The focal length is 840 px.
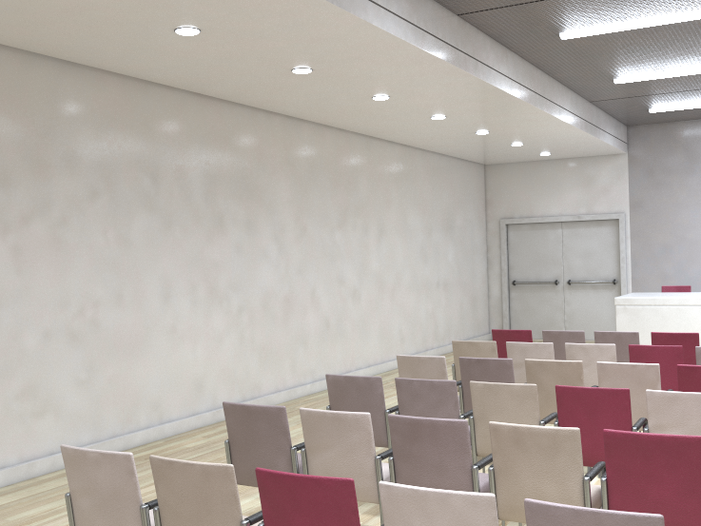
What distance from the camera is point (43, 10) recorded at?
19.1ft

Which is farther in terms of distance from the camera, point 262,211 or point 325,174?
point 325,174

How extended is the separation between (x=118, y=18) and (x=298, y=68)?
6.99 ft

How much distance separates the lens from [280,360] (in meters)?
10.2

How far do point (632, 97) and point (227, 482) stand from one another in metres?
10.9

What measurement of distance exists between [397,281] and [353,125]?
294 centimetres

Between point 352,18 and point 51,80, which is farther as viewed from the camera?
point 51,80

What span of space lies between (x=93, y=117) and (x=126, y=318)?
1882 mm

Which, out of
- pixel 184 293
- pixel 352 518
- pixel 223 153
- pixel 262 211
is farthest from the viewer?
pixel 262 211

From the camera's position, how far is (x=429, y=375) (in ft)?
23.1

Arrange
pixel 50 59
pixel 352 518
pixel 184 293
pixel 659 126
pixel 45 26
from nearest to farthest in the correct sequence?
pixel 352 518 → pixel 45 26 → pixel 50 59 → pixel 184 293 → pixel 659 126

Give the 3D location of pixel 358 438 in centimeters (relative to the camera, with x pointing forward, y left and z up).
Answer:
(457, -4, -95)

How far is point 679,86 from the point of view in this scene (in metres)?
11.9

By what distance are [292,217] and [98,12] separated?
16.1 ft

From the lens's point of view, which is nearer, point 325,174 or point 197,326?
point 197,326

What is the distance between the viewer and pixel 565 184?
1620cm

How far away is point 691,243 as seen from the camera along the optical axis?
15168 mm

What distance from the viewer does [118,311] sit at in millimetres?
7827

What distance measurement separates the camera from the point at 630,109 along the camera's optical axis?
544 inches

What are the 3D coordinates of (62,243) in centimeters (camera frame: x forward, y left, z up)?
(725, 249, 16)

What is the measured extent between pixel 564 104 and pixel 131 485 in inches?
367

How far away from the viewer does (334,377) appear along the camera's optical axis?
603 cm

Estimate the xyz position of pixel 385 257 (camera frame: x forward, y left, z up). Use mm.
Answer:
(12872, -535, 88)
